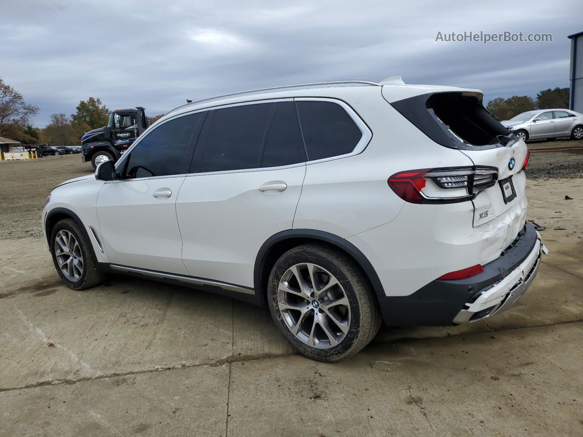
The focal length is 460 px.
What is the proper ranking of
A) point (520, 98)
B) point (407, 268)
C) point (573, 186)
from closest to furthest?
point (407, 268)
point (573, 186)
point (520, 98)

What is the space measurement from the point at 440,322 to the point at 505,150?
115 cm

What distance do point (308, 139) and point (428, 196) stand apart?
3.16ft

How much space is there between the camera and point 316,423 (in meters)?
2.58

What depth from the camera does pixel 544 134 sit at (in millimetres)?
19875

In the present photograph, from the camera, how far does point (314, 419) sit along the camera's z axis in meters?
2.62

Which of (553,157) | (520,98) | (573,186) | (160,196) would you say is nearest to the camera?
(160,196)

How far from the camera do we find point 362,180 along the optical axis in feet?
9.14

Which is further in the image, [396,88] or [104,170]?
[104,170]

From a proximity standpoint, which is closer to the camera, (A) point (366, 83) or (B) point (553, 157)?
(A) point (366, 83)

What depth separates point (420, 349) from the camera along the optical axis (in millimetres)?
3326

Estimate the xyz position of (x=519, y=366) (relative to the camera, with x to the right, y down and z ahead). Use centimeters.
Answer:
(147, 95, 300)

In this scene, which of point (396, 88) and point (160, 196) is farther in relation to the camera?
point (160, 196)

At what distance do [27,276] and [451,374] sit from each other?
194 inches

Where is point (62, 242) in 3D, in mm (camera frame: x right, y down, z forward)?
(-2463, 262, 5004)

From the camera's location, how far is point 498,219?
9.39ft

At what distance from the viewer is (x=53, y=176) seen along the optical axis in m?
20.5

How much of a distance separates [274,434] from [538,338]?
2069 mm

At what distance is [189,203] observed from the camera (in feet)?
12.0

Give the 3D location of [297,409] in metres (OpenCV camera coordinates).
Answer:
(0.03, 1.12, 2.71)

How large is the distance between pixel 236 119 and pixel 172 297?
2.05 meters

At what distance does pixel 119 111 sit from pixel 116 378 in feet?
56.9

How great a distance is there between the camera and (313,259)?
3.01 meters
